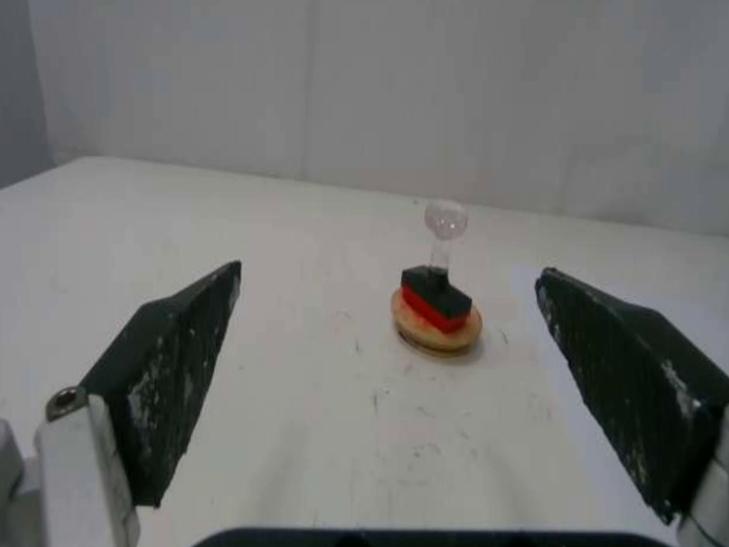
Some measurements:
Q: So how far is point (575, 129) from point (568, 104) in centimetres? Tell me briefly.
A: ~3.2 centimetres
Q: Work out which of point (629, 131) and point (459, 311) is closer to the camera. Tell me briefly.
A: The closer one is point (459, 311).
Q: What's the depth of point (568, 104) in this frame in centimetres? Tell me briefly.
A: Depth: 58.8 centimetres.
